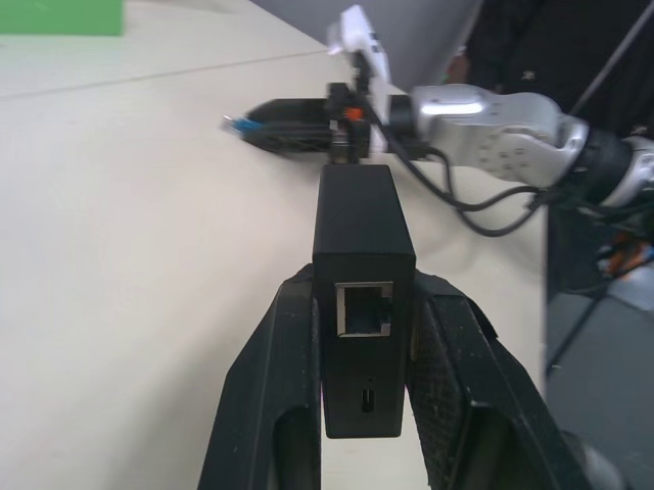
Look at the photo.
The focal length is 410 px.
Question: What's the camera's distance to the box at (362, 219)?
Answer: 9cm

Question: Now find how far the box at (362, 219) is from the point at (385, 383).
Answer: 4cm

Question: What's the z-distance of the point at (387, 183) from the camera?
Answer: 10cm

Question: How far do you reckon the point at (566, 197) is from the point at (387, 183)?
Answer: 28cm

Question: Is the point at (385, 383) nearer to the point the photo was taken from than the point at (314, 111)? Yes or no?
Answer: yes

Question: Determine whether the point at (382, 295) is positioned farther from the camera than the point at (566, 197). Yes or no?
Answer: no

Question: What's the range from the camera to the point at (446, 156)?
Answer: 32cm

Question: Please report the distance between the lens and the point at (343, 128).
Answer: 29cm

